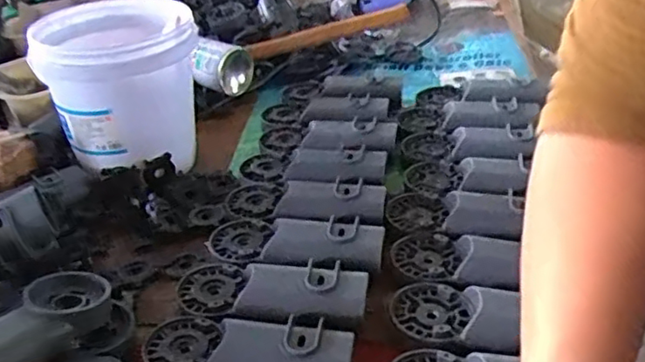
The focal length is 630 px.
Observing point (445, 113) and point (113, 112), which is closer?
point (113, 112)

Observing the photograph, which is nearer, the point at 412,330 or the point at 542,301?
the point at 542,301

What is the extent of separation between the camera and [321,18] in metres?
1.17

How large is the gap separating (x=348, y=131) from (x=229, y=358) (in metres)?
0.35

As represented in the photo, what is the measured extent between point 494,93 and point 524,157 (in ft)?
0.52

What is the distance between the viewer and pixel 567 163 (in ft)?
1.04

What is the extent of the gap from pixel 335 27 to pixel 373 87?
0.607 ft

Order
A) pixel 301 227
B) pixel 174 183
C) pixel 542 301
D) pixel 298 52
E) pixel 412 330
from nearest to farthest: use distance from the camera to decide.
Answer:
1. pixel 542 301
2. pixel 412 330
3. pixel 301 227
4. pixel 174 183
5. pixel 298 52

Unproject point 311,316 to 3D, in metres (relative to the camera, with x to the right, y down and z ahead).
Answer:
(-0.009, 0.106, 0.492)

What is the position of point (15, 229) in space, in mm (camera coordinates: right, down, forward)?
(-270, 42, 532)

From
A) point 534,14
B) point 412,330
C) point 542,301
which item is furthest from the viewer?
point 534,14

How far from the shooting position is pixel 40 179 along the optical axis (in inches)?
26.04

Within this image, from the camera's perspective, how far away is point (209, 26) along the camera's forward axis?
3.404ft

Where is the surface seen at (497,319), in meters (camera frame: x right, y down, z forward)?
(0.131, 0.105, 0.486)

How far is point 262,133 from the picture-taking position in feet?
2.59

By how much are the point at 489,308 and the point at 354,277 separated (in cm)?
10.6

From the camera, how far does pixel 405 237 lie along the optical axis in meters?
0.60

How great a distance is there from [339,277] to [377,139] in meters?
0.24

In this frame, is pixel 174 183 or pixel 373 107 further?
pixel 373 107

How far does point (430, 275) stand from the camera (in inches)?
21.60

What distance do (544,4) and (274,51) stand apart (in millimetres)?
1108

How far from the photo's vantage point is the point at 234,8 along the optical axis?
42.63 inches

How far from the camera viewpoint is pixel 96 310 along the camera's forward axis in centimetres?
47.1
